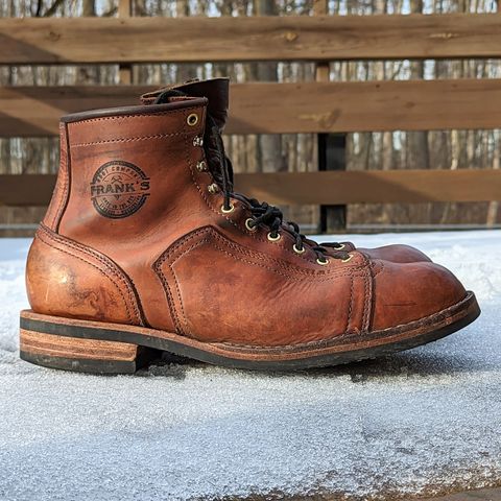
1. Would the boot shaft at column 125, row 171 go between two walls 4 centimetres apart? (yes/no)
No.
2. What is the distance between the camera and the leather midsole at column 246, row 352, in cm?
The camera is 67 centimetres from the leather midsole at column 246, row 352.
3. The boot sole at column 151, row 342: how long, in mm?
Somewhere around 305 millimetres.
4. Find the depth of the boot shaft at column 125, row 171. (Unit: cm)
About 70 centimetres from the camera.
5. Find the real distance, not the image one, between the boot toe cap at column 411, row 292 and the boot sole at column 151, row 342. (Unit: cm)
About 18 centimetres.
